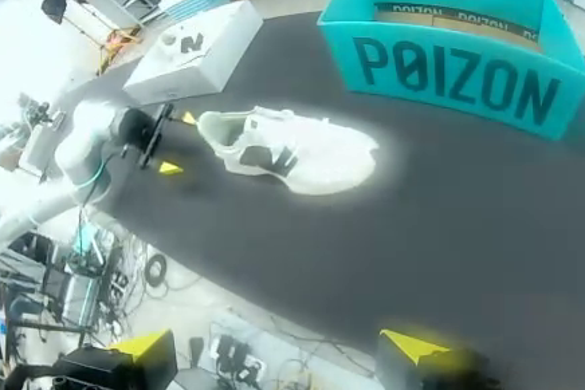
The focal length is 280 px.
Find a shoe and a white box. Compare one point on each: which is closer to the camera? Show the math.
Shoe: pixel (322, 158), depth ≈ 36.7 cm
White box: pixel (168, 74), depth ≈ 58.8 cm
Comparison: 36.7 < 58.8
Closer to the camera: shoe
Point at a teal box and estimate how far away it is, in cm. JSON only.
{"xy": [478, 74], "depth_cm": 27.0}
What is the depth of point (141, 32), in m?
3.564
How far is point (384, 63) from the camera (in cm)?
35.3
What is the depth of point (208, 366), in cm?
115.2
